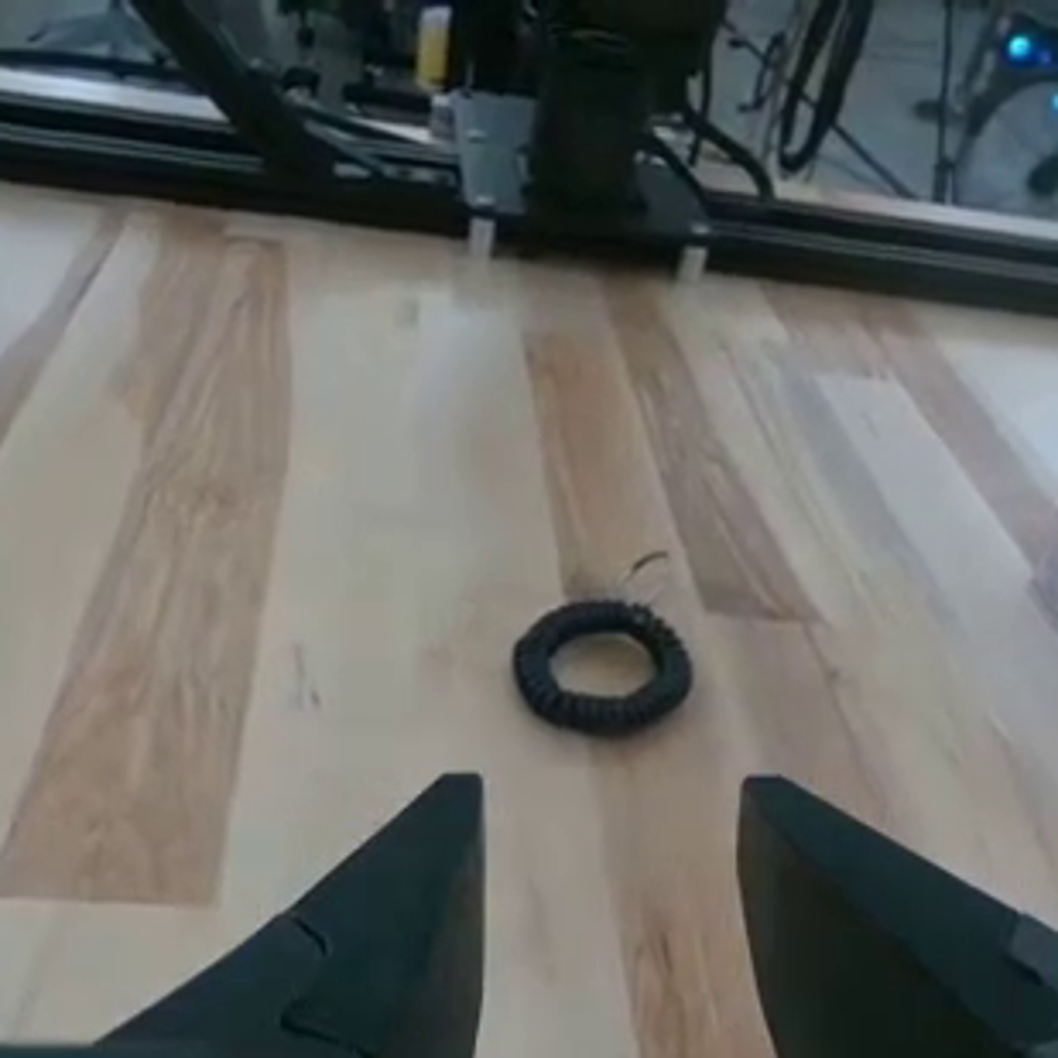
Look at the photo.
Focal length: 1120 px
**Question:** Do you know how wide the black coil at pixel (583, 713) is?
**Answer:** I'd say 0.049 m.

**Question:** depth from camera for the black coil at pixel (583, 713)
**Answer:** Looks like 0.288 m.

